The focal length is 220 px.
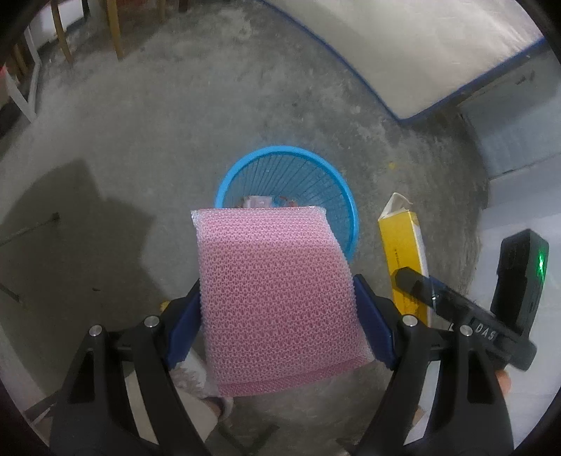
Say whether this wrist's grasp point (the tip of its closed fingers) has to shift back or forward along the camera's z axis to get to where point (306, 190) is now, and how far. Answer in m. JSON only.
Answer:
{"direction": "forward", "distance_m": 0.320}

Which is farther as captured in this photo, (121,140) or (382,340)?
(121,140)

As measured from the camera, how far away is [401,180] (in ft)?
2.504

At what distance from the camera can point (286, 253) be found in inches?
4.37

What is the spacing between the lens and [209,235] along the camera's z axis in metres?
0.109

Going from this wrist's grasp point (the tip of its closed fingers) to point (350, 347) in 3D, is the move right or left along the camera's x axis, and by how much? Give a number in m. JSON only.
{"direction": "right", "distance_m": 0.034}

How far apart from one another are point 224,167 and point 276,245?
1.545 feet

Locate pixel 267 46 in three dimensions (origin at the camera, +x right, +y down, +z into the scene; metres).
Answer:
(-0.061, -0.727, 0.666)

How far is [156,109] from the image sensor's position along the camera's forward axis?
1.598 feet

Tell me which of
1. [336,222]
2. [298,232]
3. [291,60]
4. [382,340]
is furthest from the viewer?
[291,60]

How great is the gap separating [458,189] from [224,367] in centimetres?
144.4

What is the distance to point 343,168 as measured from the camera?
0.661 m

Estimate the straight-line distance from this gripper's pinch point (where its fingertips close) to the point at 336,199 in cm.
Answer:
29.7

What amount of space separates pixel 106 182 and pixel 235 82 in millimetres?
498

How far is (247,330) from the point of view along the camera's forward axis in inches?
3.46

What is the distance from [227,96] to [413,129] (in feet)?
2.988

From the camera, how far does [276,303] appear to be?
96mm

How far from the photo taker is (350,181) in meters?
0.661

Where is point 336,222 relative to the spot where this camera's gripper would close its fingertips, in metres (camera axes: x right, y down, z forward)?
(0.103, -0.038, 0.276)

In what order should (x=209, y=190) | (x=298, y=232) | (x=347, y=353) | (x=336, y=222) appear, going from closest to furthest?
(x=347, y=353) → (x=298, y=232) → (x=336, y=222) → (x=209, y=190)

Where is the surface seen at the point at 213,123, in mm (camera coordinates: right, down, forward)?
(-194, -281, 540)

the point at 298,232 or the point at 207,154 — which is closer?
the point at 298,232

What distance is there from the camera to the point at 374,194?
0.690m

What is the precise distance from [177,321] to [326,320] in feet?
0.223

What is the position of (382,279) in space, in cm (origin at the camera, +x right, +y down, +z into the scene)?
(33.0, 18.4, 64.6)

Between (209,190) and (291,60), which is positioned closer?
(209,190)

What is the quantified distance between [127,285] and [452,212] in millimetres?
1388
